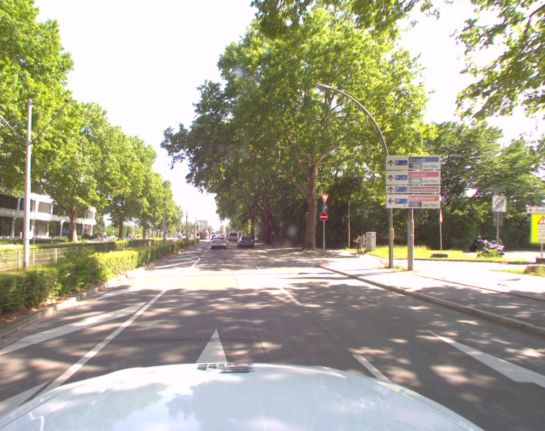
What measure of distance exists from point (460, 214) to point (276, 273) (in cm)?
2519

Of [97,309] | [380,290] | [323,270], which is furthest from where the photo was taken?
[323,270]

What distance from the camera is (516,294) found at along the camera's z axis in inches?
359

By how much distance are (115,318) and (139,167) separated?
5635 centimetres

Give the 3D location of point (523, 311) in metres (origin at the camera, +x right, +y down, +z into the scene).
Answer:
(4.71, 1.83, 7.33)

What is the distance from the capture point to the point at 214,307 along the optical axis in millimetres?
7108

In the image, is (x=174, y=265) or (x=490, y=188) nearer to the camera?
(x=174, y=265)

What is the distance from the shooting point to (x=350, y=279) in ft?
41.9

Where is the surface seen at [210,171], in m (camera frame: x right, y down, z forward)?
(-6.00, -4.01, 31.90)

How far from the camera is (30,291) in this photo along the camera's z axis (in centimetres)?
606

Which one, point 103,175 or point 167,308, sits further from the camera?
point 103,175

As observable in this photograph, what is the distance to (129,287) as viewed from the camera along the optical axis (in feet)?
32.4

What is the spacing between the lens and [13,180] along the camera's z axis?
1249 inches

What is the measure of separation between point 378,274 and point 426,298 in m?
4.67

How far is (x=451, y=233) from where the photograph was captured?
110ft

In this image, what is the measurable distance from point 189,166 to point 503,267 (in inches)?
898

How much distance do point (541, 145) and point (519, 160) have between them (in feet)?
45.9

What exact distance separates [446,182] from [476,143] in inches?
284

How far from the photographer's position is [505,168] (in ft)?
115

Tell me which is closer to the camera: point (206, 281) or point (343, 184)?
point (206, 281)

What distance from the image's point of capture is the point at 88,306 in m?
7.13

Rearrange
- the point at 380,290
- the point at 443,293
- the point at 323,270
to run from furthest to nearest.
the point at 323,270 → the point at 380,290 → the point at 443,293

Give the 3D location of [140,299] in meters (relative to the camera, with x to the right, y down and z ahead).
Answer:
(-3.23, 2.01, 7.84)
